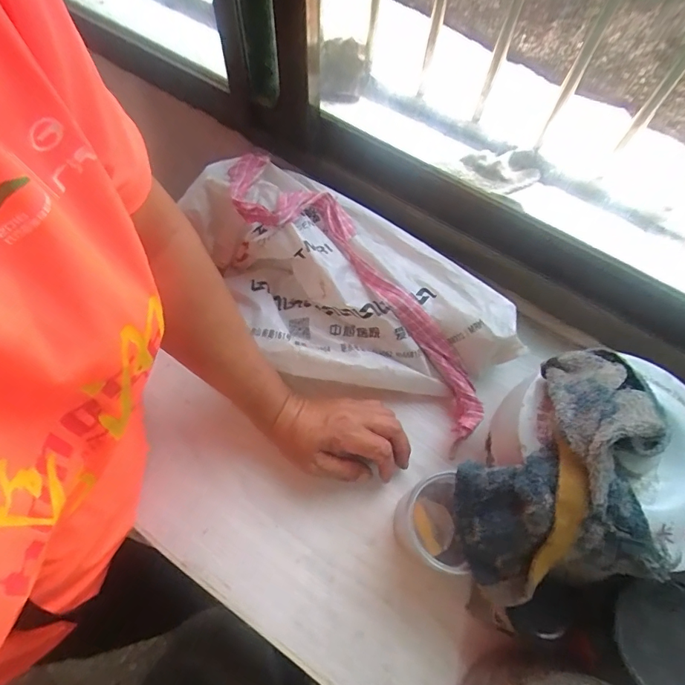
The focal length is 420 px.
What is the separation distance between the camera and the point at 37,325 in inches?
7.83

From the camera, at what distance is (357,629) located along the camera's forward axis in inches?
15.85

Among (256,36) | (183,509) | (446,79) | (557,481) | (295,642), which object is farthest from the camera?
(446,79)

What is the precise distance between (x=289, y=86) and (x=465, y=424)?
0.448 metres

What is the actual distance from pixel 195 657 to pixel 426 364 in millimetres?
968

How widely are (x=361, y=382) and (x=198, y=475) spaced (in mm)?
203

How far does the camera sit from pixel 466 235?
20.73 inches

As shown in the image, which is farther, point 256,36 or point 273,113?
point 273,113

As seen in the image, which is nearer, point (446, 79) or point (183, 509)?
point (183, 509)

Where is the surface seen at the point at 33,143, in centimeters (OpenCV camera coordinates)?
(-13.9, -9.0, 19.1)

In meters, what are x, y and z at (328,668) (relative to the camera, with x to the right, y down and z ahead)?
(-0.013, 0.298, 0.387)

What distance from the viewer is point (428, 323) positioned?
471mm

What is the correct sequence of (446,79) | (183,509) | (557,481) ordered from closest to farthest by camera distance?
(557,481) < (183,509) < (446,79)

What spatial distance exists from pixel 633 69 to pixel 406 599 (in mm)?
666

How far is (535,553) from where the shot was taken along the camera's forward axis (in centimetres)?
31.6

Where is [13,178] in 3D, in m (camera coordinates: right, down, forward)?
(-0.138, -0.069, 0.178)

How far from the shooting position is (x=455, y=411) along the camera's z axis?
1.616ft

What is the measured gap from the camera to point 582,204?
611 mm

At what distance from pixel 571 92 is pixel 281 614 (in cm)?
72.1

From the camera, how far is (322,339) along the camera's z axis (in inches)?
18.73

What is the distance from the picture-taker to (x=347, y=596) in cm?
41.5

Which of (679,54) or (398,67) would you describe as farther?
(398,67)

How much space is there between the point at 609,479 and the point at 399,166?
1.367ft
